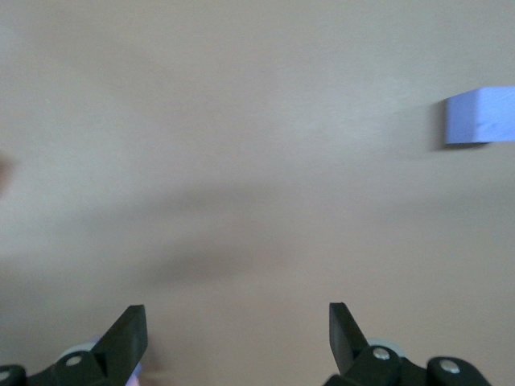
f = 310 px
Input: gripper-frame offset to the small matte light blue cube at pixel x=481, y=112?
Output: Right: 10.1 in, then up: 5.0 in, then forward: 7.5 in
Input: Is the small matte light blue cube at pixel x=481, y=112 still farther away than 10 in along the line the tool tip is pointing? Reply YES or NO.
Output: NO
